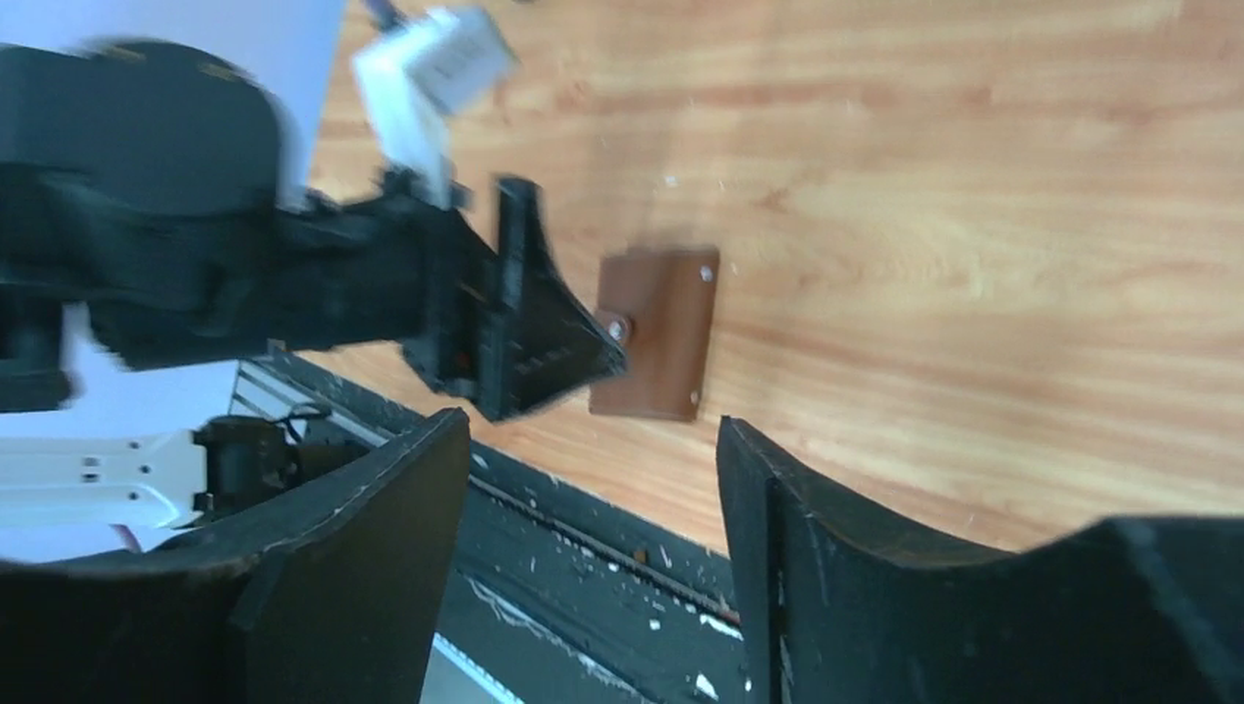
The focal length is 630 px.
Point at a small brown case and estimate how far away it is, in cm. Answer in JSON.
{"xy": [659, 282], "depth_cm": 38.7}
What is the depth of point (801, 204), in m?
0.350
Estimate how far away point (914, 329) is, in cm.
30.7
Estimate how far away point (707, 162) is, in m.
0.392
